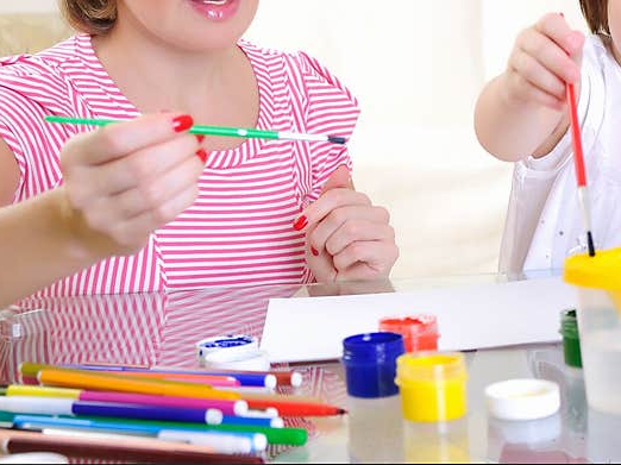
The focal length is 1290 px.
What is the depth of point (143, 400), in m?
0.669
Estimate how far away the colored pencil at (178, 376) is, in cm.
76.5
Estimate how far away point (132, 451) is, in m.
0.617
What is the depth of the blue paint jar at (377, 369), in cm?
74.2
